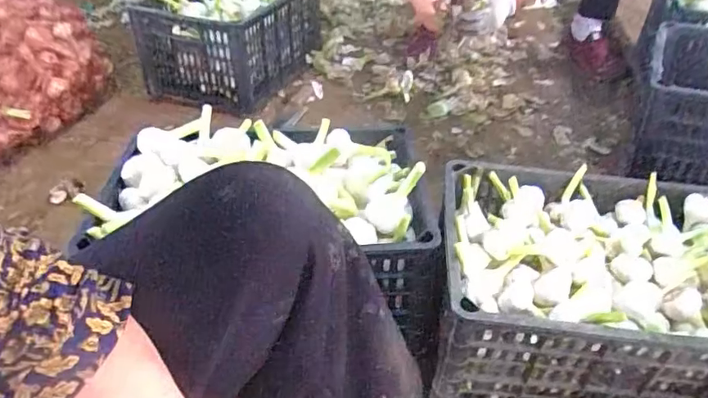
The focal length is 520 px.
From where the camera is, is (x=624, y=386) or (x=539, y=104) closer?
(x=624, y=386)

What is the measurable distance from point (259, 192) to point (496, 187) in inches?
19.13

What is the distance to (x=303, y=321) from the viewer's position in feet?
1.24

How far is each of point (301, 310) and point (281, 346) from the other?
0.03 meters

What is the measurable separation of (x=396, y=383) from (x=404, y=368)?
2.2cm

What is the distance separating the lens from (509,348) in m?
0.59

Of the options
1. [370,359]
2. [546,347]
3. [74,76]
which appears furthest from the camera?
[74,76]

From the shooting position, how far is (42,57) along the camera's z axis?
1.20 m

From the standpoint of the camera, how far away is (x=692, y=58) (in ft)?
3.38

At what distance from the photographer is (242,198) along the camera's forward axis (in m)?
0.36

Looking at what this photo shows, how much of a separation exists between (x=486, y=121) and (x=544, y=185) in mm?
578

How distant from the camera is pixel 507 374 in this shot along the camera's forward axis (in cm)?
62.9

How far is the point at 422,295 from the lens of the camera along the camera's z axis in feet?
2.23

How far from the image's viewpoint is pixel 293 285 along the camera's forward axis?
0.36 metres

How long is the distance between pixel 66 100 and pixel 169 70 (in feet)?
0.77

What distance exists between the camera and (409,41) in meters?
1.61

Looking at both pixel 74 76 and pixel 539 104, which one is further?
pixel 539 104

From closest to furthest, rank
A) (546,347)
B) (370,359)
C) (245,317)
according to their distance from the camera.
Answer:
(245,317)
(370,359)
(546,347)

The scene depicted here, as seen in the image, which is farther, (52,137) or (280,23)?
(280,23)

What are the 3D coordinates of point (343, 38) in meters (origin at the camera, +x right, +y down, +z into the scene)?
(-0.031, -0.507, 1.655)

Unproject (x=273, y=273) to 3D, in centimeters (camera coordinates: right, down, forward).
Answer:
(-5.5, 5.2, 36.7)

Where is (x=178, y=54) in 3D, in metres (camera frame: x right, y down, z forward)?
(-0.414, -0.344, 1.283)

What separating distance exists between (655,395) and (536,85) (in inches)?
40.72
